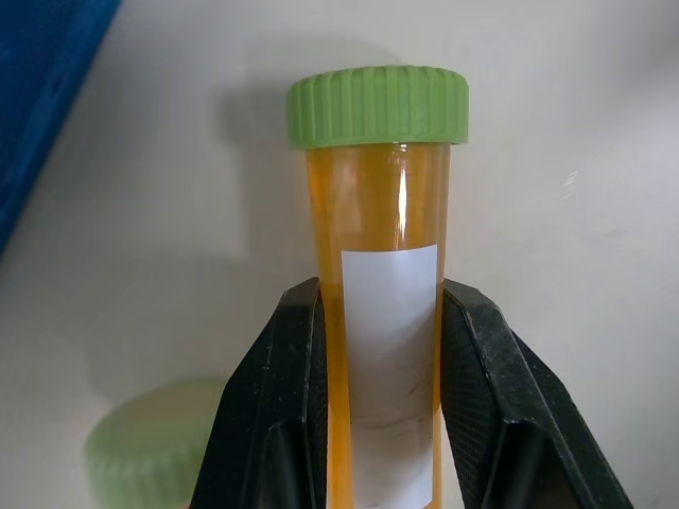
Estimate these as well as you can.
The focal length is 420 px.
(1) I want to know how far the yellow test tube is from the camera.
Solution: around 3 inches
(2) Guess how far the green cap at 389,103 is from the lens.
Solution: around 3 inches
